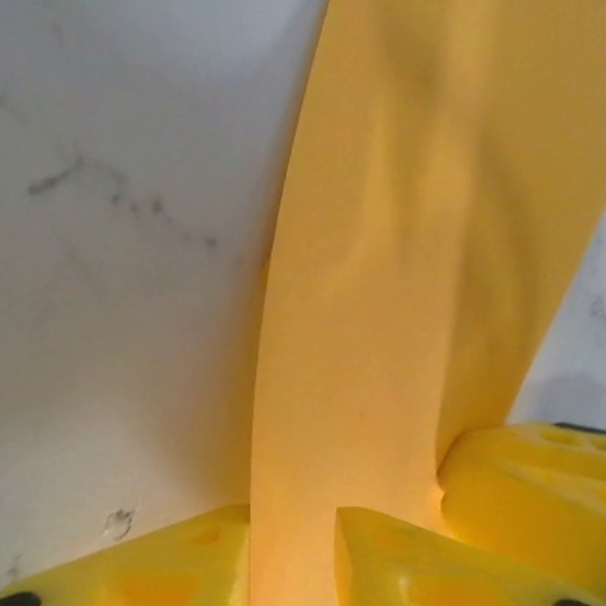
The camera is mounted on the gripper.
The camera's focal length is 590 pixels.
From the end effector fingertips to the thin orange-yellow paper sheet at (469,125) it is 7.5 cm.
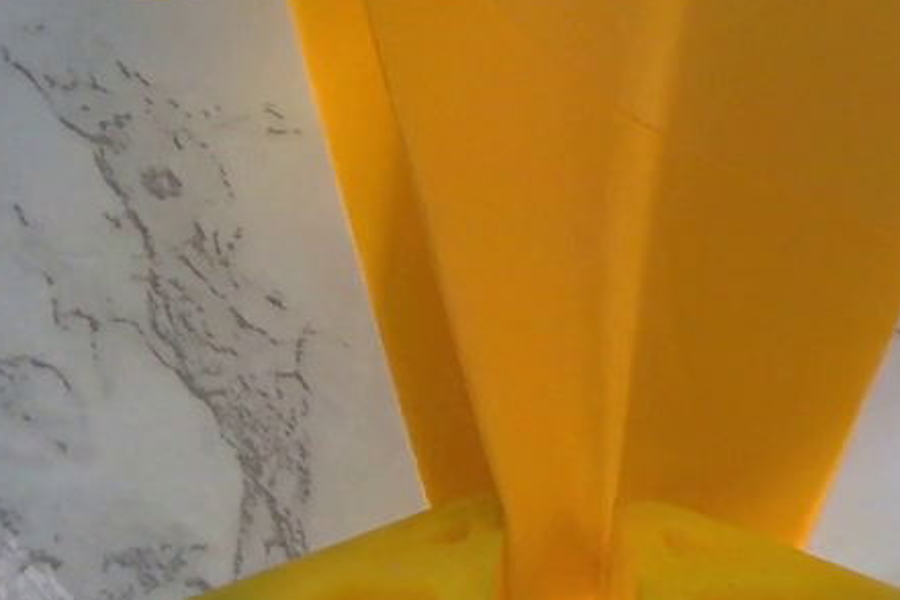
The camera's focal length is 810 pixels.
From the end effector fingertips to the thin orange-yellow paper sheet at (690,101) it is 5.5 cm.
